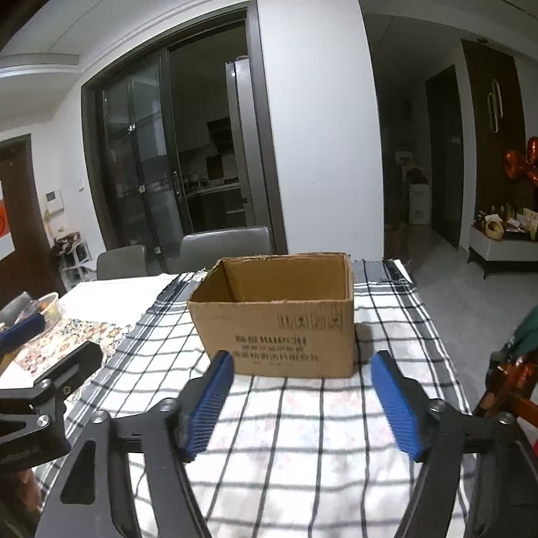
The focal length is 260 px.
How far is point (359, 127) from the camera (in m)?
1.17
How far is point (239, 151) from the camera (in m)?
1.53
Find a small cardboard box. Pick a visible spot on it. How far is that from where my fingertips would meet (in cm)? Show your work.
Where the fingertips would meet: pixel (304, 355), depth ~ 12.9 cm
Small cardboard box: pixel (281, 314), depth ~ 32.1 cm
Ahead = object depth - fingertip depth = 32.1 - 12.9 = 19.2 cm
Right of the fingertips ~ -2.8 cm
Down from the fingertips ~ 0.1 cm
Distance = sqrt(ahead**2 + right**2 + down**2) = sqrt(19.2**2 + (-2.8)**2 + 0.1**2) = 19.4 cm
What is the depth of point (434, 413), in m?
0.07
